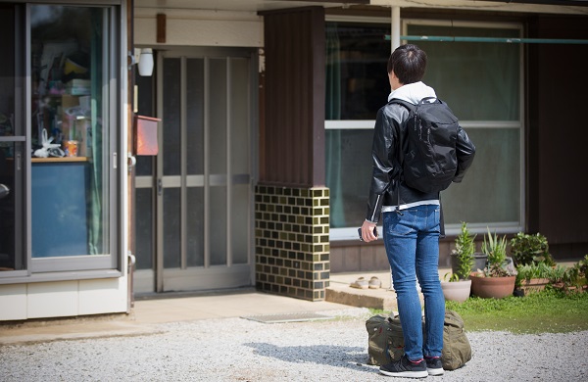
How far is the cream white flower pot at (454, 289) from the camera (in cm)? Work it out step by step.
Edges: (441, 287), (471, 287)
Physical span ≈ 25.9 cm
Apparent span = 471 - 441 = 30 px
Focal length ≈ 1070 px
Depth = focal length × physical span / apparent span = 1070 × 25.9 / 30 = 923.8 cm
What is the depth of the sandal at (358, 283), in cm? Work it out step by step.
Edges: (349, 284), (368, 284)
Physical span ≈ 17.3 cm
Apparent span = 368 - 349 = 19 px
Depth = focal length × physical span / apparent span = 1070 × 17.3 / 19 = 974.3 cm
